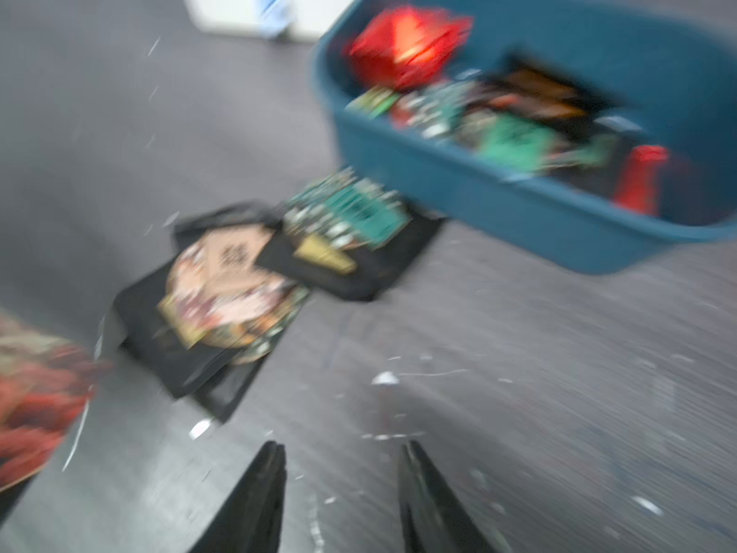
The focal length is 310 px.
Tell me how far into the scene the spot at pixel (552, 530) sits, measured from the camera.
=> 0.152 meters
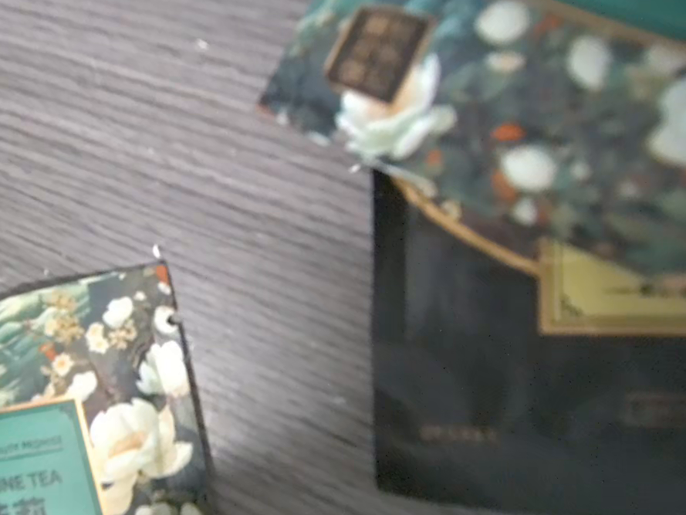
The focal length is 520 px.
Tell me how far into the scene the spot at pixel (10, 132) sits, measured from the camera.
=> 0.083 meters
